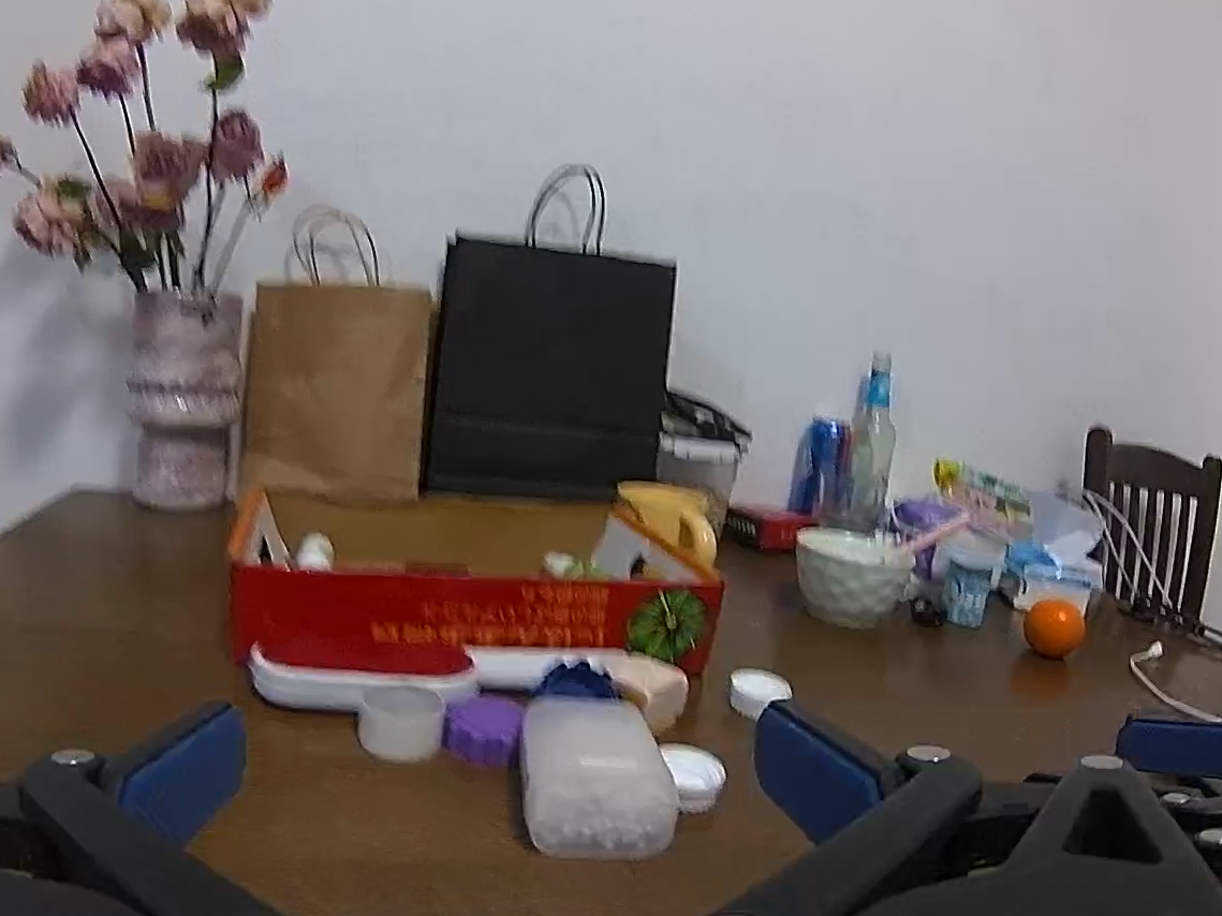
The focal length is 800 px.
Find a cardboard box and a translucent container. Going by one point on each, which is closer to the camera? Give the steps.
Cardboard box: at (443, 596), depth ≈ 49.6 cm
Translucent container: at (599, 785), depth ≈ 33.1 cm
Comparison: 33.1 < 49.6
Closer to the camera: translucent container
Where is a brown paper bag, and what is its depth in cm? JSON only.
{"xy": [336, 373], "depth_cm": 88.0}
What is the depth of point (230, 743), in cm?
12.5
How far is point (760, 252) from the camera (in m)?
0.973
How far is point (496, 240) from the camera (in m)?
0.835
